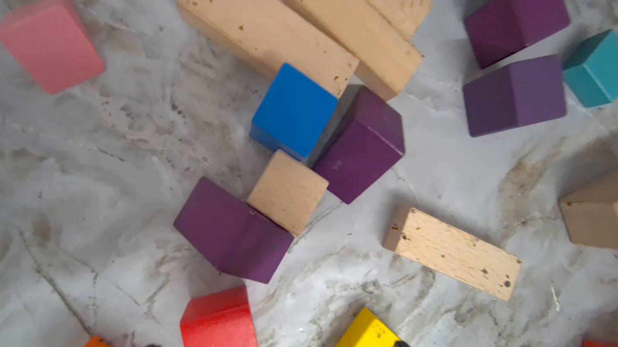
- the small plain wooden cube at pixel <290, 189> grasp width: 1.1 in
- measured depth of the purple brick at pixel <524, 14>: 5.5 in
